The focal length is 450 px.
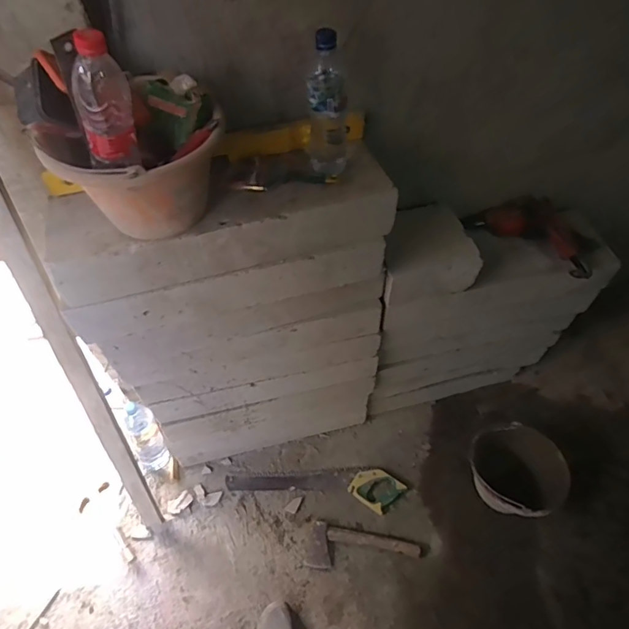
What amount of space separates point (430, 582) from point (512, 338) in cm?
72.6

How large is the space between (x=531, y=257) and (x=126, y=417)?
43.72 inches

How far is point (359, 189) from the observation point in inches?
30.86

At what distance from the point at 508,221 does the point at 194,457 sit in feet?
3.61

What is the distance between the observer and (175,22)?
70.4cm

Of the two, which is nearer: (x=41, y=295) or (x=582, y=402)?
(x=41, y=295)

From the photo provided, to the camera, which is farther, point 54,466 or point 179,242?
point 54,466

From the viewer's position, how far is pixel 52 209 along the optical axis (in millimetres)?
785

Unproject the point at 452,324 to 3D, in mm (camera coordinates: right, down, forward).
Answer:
(360, 26, 1179)

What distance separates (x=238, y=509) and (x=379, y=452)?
464 millimetres

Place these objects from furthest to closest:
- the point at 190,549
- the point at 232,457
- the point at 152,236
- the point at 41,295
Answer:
1. the point at 232,457
2. the point at 190,549
3. the point at 41,295
4. the point at 152,236

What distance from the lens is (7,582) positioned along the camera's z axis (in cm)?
124.0

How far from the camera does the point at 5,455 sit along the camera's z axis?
1.44 metres

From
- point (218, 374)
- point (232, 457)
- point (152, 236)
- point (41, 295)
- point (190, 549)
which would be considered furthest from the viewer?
point (232, 457)

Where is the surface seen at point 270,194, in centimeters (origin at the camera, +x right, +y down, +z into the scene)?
(-7.4, -20.2, 76.3)

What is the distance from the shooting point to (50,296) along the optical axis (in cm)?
78.6

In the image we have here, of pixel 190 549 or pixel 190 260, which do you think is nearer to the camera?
pixel 190 260

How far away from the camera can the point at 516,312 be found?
121.2cm

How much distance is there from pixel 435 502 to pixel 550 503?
31.2 centimetres

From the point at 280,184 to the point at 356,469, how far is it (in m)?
0.95

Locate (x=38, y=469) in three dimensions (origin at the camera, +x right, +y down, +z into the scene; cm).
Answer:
(-86.5, 48.8, 142.0)

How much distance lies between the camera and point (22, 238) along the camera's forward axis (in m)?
0.72

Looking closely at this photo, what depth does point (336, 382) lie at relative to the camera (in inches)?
48.06
